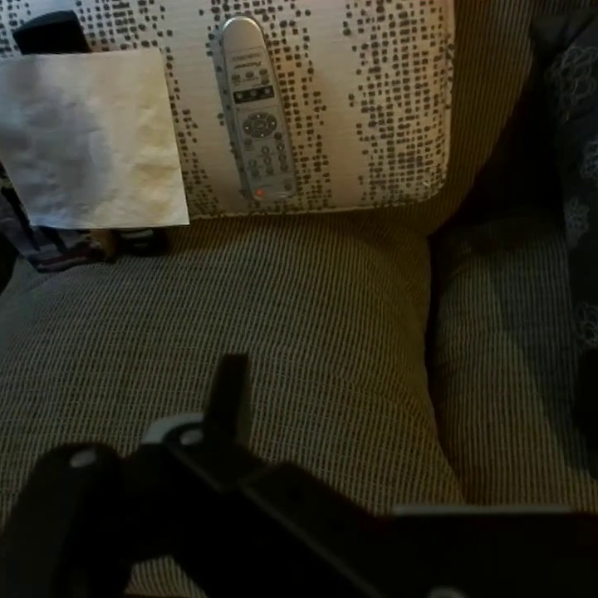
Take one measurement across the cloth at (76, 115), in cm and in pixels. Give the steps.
Actual size: about 16.7 cm
Edge pixels: (73, 54), (82, 228)
Apparent size = sqrt((82 - 73)^2 + (228 - 54)^2) = 174 px
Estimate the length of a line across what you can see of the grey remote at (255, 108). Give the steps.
Actual size: about 4.5 cm
Edge pixels: (232, 114), (282, 103)
Apparent size = sqrt((282 - 232)^2 + (114 - 103)^2) = 51 px
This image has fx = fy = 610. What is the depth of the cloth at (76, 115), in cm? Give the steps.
Depth = focal length * actual size / apparent size = 610 * 16.7 / 174 = 58.5 cm
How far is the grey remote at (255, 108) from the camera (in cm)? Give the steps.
Depth = focal length * actual size / apparent size = 610 * 4.5 / 51 = 53.8 cm
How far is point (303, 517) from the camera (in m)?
0.09
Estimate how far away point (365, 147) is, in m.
0.58
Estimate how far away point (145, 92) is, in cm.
53.7
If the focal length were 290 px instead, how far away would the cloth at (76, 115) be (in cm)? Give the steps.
Depth = focal length * actual size / apparent size = 290 * 16.7 / 174 = 27.8 cm
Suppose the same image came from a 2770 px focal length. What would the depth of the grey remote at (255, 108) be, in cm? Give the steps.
Depth = focal length * actual size / apparent size = 2770 * 4.5 / 51 = 244.4 cm
